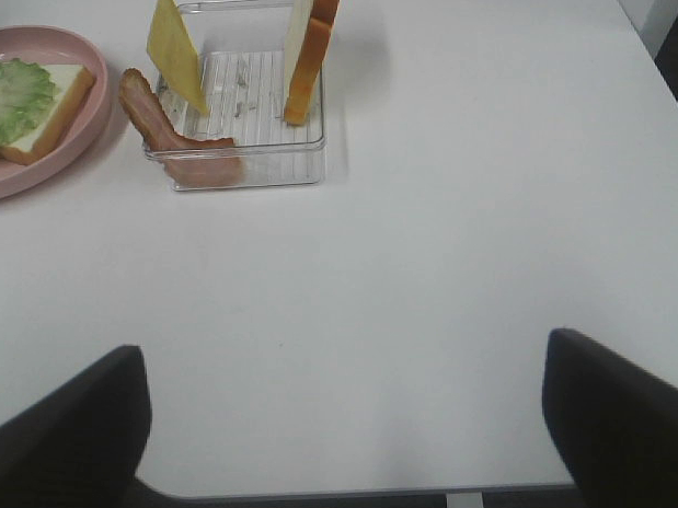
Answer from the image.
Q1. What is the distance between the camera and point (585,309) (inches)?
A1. About 14.4 inches.

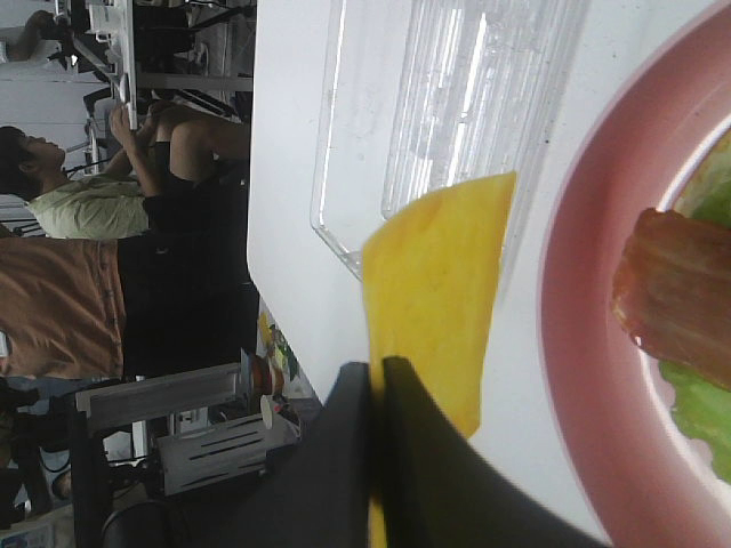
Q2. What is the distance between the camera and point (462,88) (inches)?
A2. About 11.9 inches.

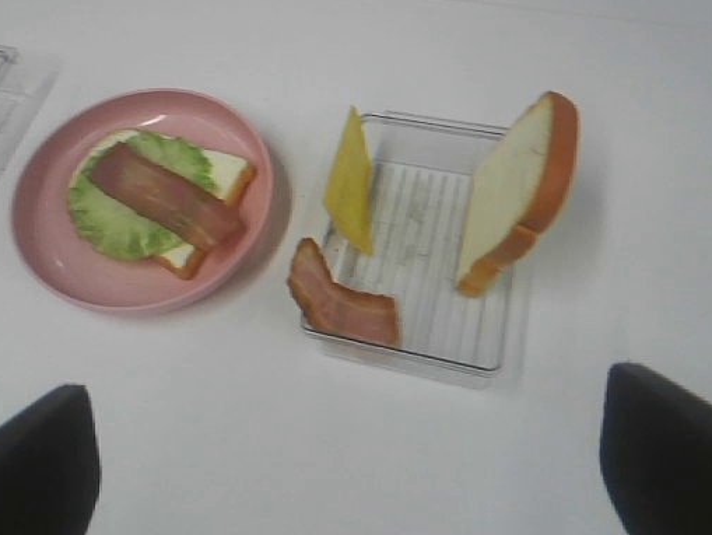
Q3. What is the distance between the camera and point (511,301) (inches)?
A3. About 20.1 inches.

